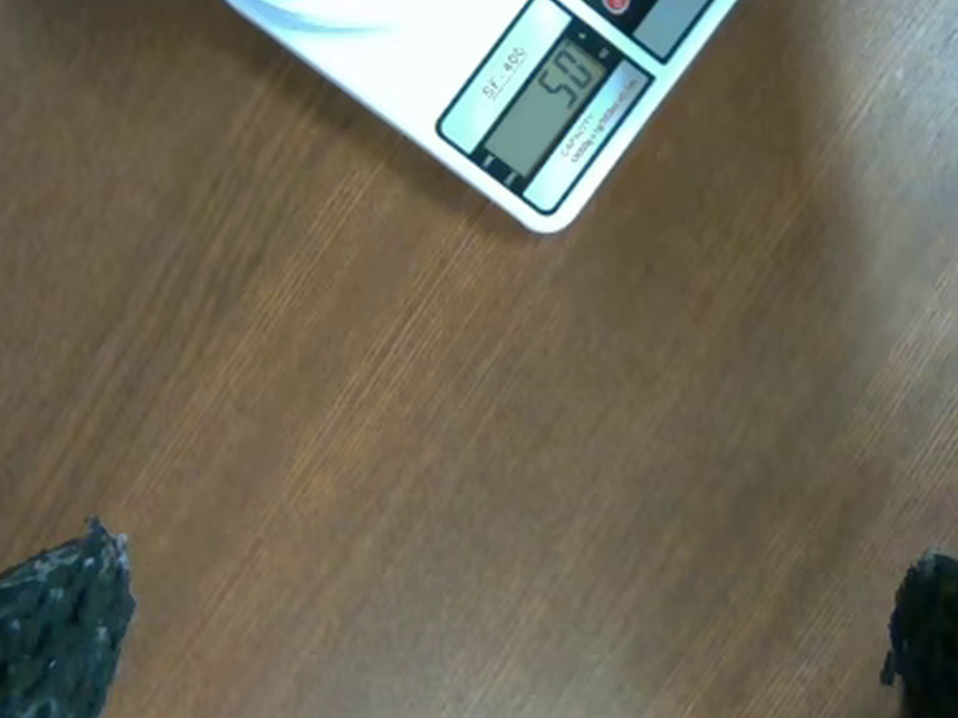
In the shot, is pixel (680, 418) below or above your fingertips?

above

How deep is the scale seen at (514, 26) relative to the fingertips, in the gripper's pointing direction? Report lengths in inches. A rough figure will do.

about 10 in

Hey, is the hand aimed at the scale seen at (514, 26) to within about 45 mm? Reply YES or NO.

YES

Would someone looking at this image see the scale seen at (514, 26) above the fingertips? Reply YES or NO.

YES

